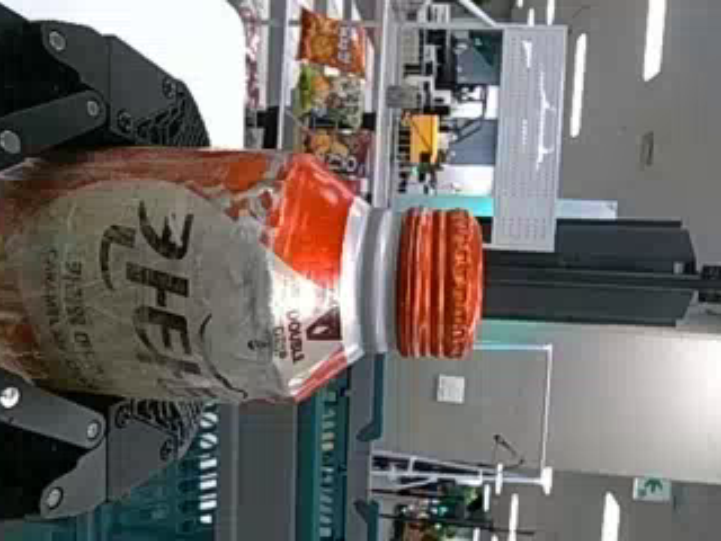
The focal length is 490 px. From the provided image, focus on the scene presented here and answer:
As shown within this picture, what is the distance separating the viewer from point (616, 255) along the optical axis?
1.480 metres

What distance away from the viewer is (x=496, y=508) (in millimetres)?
7864

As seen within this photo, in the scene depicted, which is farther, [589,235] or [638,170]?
[638,170]

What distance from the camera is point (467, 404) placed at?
230.1 centimetres

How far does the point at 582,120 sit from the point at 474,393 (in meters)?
4.984

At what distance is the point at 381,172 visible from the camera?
1.484m

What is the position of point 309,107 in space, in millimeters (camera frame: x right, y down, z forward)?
(-152, -498, 1496)

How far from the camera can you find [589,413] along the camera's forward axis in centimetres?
220.2

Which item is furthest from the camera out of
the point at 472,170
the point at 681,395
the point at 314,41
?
the point at 472,170

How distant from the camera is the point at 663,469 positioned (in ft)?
7.093

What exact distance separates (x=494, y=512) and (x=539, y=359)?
22.166 ft

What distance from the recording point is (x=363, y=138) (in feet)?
5.083

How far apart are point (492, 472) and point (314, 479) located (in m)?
2.360

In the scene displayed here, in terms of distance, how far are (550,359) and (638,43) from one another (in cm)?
380.6

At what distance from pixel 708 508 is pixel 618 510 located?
1488mm

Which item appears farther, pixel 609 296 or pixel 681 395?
pixel 681 395

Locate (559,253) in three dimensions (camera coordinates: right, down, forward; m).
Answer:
(0.630, -0.054, 1.501)

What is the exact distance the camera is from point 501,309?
1.599 m

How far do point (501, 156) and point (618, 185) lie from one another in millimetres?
3694

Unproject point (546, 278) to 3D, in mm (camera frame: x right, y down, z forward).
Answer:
(572, 24, 1463)

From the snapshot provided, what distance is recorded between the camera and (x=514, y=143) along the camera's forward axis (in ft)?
4.931

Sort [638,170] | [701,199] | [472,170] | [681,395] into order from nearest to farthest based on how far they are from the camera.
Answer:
[681,395] → [701,199] → [638,170] → [472,170]

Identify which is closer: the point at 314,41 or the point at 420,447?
the point at 314,41
